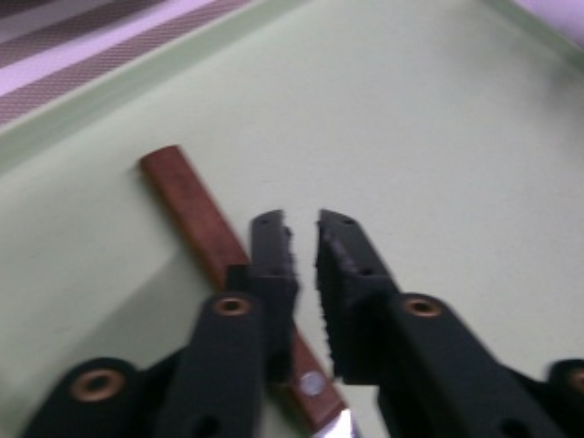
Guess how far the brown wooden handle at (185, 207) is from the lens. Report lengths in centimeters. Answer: 12.7 cm
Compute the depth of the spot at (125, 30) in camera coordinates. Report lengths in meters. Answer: 0.172 m
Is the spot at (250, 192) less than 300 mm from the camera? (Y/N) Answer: Y
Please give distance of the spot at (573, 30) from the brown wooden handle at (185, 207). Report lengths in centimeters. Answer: 38.4 cm
